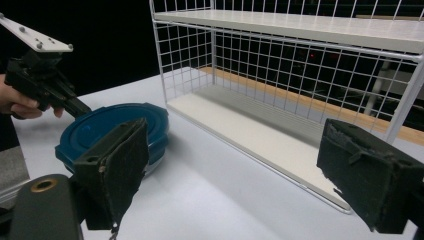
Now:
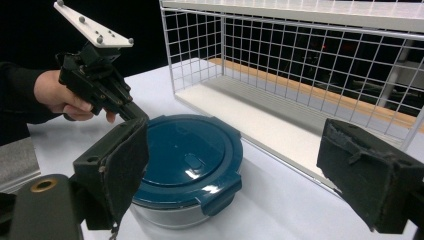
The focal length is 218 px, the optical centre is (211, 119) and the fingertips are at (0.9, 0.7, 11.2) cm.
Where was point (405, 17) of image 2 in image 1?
[377, 36]
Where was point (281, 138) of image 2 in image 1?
[269, 145]
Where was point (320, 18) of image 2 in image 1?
[304, 35]
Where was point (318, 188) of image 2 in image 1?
[305, 193]
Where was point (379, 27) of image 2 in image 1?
[356, 44]
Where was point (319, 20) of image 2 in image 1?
[303, 36]
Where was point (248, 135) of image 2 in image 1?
[237, 142]
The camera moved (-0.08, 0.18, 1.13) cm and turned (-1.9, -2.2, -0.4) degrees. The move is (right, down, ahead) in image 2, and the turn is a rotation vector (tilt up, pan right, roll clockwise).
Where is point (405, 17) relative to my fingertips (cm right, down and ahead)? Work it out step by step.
Same point in image 1: (377, 36)
Lens distortion: small, but there's too little parallax to triangulate reliably
Depth by eye: about 16.9 cm
Right of the camera = (x - centre x) * depth / focal length = (405 - 211) * 16.9 / 218 = 15.0 cm
Down from the camera = (y - centre y) * depth / focal length = (17 - 119) * 16.9 / 218 = -7.9 cm
Offset = (right, down, depth) - fingertips = (15.0, -7.9, 16.9) - (0.9, 0.7, 11.2) = (14.1, -8.6, 5.7) cm
If I closed now, would that point be between the fingertips? no
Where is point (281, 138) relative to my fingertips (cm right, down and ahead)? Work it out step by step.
Same point in image 1: (269, 145)
Lens distortion: small
With the camera's turn undone = (269, 145) rotated by (1.9, 2.2, 0.4) degrees = (278, 138)
Parallax in x = 278 - 281 = -3 px, too small to triangulate
Depth by eye: about 34.2 cm
Right of the camera = (x - centre x) * depth / focal length = (281 - 211) * 34.2 / 218 = 11.0 cm
Down from the camera = (y - centre y) * depth / focal length = (138 - 119) * 34.2 / 218 = 3.0 cm
Offset = (right, down, depth) - fingertips = (11.0, 3.0, 34.2) - (0.9, 0.7, 11.2) = (10.1, 2.3, 23.0) cm
If I closed now, would that point be between the fingertips? no
